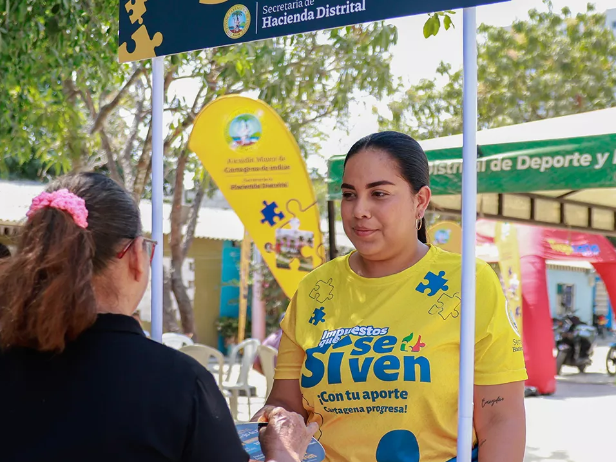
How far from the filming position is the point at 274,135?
770 cm

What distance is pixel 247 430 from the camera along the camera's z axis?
1.96 metres

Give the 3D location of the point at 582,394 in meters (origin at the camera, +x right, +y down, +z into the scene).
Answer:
(4.20, 2.51, 14.33)

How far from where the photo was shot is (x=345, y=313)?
2.08 m

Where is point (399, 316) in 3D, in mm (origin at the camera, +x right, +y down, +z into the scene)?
(196, 183, 2007)

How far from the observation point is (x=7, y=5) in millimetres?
5935

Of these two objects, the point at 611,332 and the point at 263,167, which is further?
the point at 611,332

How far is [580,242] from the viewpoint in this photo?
15.4 m

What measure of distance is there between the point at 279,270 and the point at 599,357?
17617 mm

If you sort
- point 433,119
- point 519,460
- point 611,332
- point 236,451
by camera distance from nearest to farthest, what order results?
point 236,451 < point 519,460 < point 433,119 < point 611,332

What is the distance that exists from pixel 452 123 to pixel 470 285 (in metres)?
18.6

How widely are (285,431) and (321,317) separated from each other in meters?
0.47

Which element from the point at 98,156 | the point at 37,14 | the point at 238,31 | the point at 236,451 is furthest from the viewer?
the point at 98,156

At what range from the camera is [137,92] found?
1289cm

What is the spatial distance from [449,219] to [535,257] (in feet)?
7.53

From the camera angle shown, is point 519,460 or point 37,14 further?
point 37,14

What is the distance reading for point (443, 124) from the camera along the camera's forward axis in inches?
780

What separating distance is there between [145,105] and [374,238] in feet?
36.0

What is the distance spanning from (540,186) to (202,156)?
3.45 m

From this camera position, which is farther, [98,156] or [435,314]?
[98,156]

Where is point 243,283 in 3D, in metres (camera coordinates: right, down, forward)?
(-0.83, 0.67, 11.99)

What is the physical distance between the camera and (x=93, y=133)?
442 inches

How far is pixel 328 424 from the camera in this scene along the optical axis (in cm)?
206
